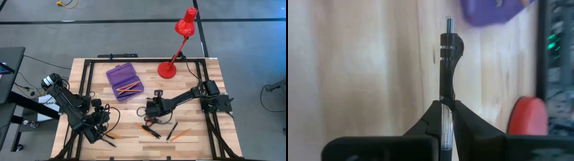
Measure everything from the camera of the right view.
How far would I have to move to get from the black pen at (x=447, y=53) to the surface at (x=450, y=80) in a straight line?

About 0.7in.

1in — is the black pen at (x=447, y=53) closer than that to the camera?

No.

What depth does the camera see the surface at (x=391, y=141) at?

About 1.4in.

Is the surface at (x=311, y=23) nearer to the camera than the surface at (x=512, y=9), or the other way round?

The surface at (x=311, y=23).

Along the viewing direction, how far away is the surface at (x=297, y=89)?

About 3.2in.

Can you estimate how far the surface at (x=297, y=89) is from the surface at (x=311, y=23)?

About 1.6in.

